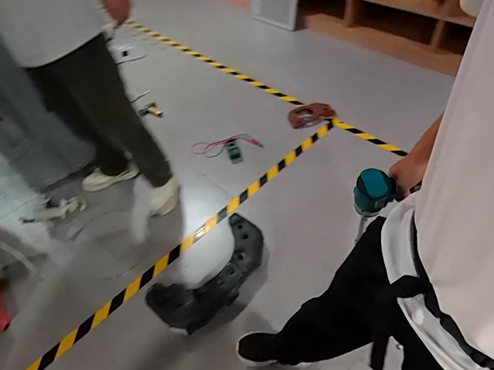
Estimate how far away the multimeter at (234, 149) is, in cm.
181.5
